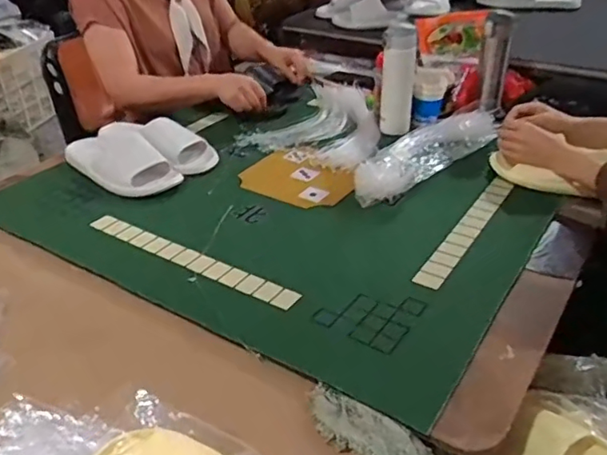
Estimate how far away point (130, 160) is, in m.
1.064
